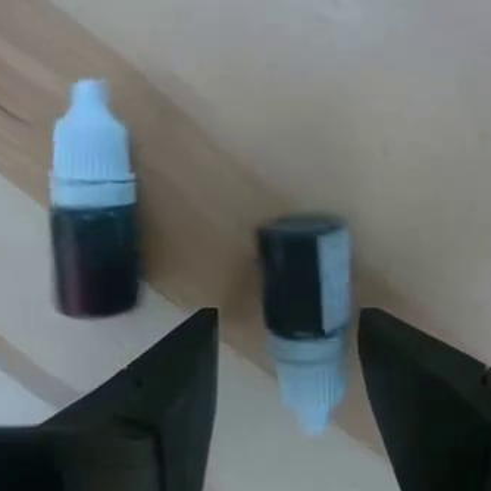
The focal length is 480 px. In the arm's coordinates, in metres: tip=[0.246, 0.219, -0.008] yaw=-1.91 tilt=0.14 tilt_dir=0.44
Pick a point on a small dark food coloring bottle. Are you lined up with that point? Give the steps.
Small dark food coloring bottle: at (93, 221)
Going straight down, the gripper lands at: (289, 325)
Error right in the image ~ -0.041 m
Error up in the image ~ 0.025 m
Image right, in the arm's axes = (cos(yaw), sin(yaw)) = (cos(-1.91), sin(-1.91)) = (-0.333, -0.943)
Image up, in the arm's axes = (-sin(yaw), cos(yaw)) = (0.943, -0.333)
Move = error right * image right + error up * image up = -0.041 * (-0.333, -0.943) + 0.025 * (0.943, -0.333) = (0.037, 0.030) m
Goal = tip + move = (0.246, 0.219) + (0.037, 0.030) = (0.283, 0.249) m
Length of the move = sqrt(0.037**2 + 0.030**2) = 0.048 m
Lined up (within 0.02 m)? 0.048 >= 0.02, so no
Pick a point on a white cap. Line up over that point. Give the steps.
White cap: at (90, 177)
Going straight down, the gripper lands at: (289, 325)
Error right in the image ~ -0.041 m
Error up in the image ~ 0.034 m
Image right, in the arm's axes = (cos(yaw), sin(yaw)) = (cos(-1.91), sin(-1.91)) = (-0.333, -0.943)
Image up, in the arm's axes = (-sin(yaw), cos(yaw)) = (0.943, -0.333)
Move = error right * image right + error up * image up = -0.041 * (-0.333, -0.943) + 0.034 * (0.943, -0.333) = (0.046, 0.027) m
Goal = tip + move = (0.246, 0.219) + (0.046, 0.027) = (0.292, 0.246) m
Length of the move = sqrt(0.046**2 + 0.027**2) = 0.053 m
Lined up already (within 0.02 m)? 0.053 >= 0.02, so no
